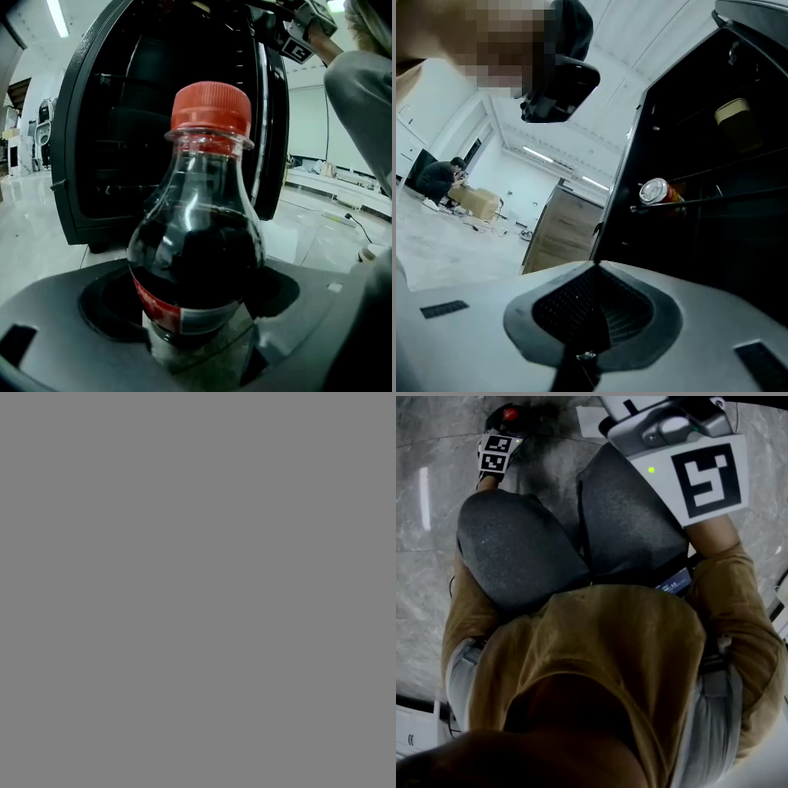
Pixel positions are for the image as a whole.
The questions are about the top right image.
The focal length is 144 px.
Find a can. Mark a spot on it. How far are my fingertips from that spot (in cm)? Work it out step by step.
Where the fingertips would meet: at (594, 256), depth ≈ 10.7 cm
Can: at (657, 193), depth ≈ 25.5 cm
Forward = object depth - fingertip depth = 25.5 - 10.7 = 14.8 cm
Right of the fingertips ≈ 10.7 cm
Down from the fingertips ≈ -4.4 cm
Distance = sqrt(forward^2 + right^2 + down^2) = sqrt(14.8^2 + 10.7^2 + (-4.4)^2) = 18.8 cm
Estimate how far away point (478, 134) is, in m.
1.88
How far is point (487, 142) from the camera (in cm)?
219.3
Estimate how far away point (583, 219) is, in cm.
84.0
